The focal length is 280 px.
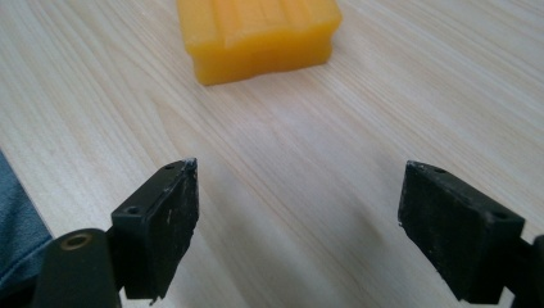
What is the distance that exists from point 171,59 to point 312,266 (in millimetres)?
126

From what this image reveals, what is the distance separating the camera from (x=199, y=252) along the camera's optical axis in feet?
0.373

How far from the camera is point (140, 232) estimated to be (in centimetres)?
6.1

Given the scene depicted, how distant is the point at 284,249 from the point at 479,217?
70 millimetres

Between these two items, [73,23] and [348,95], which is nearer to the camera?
[348,95]

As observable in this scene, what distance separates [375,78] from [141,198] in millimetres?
123

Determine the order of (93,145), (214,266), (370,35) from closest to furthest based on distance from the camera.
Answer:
1. (214,266)
2. (93,145)
3. (370,35)

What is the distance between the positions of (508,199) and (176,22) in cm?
18.9

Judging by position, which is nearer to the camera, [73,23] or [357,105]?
[357,105]

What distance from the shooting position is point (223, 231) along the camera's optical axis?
0.117 m

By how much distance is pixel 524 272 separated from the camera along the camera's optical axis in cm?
5.9

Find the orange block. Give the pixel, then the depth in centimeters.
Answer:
(259,35), 11.8 centimeters

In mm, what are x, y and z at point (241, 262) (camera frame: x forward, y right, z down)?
(112, -12, 44)

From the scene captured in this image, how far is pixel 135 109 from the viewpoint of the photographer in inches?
5.48

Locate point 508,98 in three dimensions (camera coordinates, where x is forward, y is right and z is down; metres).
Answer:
(0.137, 0.117, -0.028)

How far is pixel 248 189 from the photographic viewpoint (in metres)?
0.123

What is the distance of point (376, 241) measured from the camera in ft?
0.373

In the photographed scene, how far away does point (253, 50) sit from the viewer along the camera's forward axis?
0.408 ft
